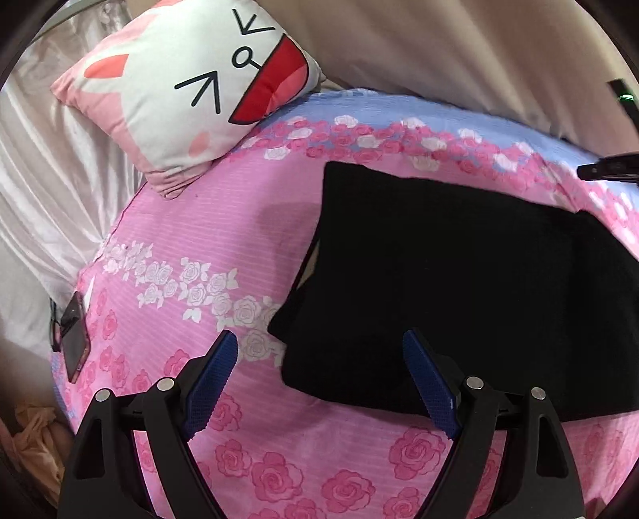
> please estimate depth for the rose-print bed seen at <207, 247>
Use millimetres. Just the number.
242
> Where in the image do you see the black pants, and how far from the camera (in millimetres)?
<459, 287>, 154 millimeters
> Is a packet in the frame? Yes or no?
no
